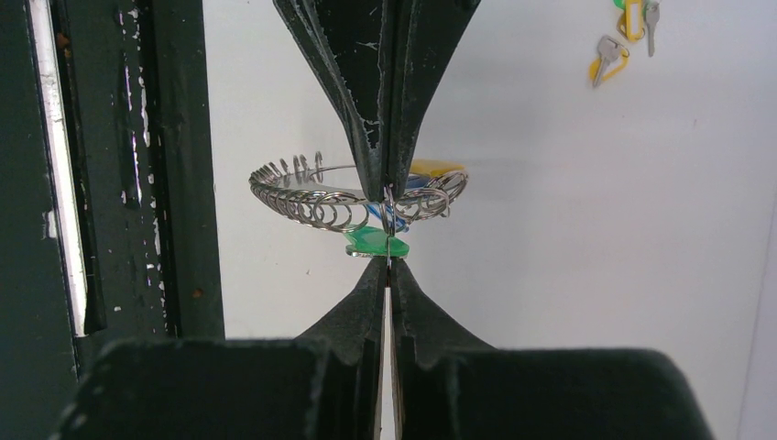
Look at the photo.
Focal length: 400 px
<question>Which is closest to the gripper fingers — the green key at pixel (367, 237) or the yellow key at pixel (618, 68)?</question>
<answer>green key</answer>
